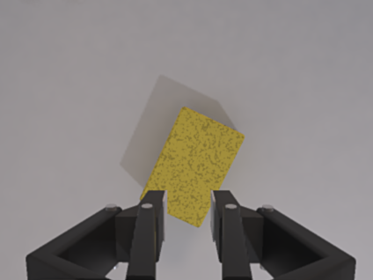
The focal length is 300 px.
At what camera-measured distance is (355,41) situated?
1.009 ft

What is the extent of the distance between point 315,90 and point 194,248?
0.211m

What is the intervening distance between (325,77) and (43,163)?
1.014ft

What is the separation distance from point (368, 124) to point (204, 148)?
0.174 metres

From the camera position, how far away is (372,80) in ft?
1.021

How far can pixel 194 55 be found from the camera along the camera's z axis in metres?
0.312

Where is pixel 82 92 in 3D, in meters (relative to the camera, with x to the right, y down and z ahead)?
(-0.110, -0.049, 0.317)

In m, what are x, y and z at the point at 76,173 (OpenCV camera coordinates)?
(-0.120, 0.036, 0.327)

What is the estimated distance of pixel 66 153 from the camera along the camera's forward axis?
1.065 feet

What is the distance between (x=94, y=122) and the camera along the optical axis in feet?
1.052

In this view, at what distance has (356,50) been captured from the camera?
0.308 meters

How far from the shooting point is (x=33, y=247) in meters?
0.336

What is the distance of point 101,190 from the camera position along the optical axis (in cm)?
32.8

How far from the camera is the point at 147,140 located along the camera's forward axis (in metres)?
0.321

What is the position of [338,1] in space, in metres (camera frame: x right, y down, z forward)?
(0.148, -0.136, 0.304)
